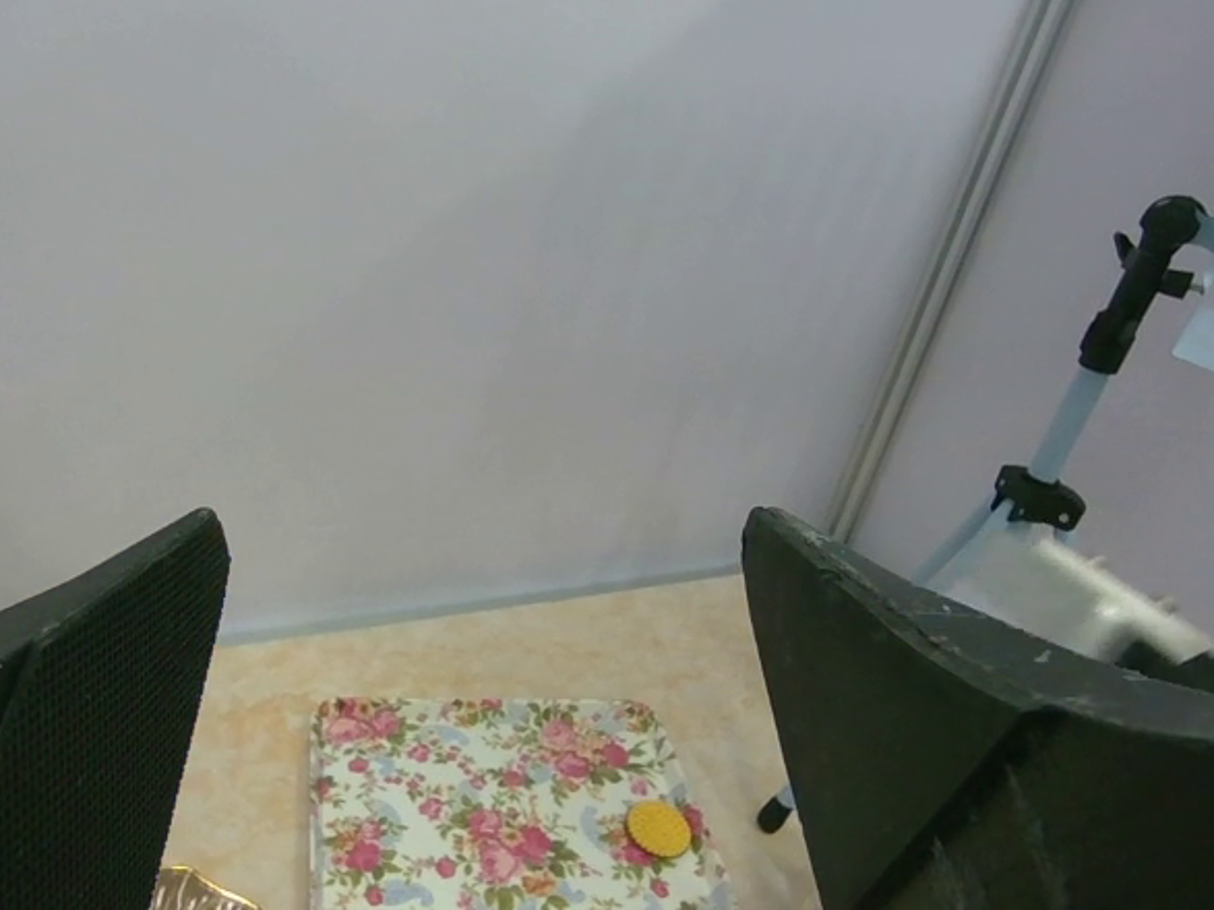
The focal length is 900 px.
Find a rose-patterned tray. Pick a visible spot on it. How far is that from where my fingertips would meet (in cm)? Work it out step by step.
Where the fingertips would meet: pixel (484, 530), depth: about 14.9 cm
Rose-patterned tray: pixel (472, 791), depth: about 68.0 cm
Ahead = object depth - fingertip depth = 68.0 - 14.9 = 53.1 cm
Right of the fingertips: about -0.9 cm
Down from the fingertips: about 26.8 cm
Total distance = sqrt(ahead^2 + right^2 + down^2) = sqrt(53.1^2 + (-0.9)^2 + 26.8^2) = 59.5 cm
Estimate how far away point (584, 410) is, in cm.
86.5
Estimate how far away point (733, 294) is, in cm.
87.2
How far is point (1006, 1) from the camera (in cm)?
83.6
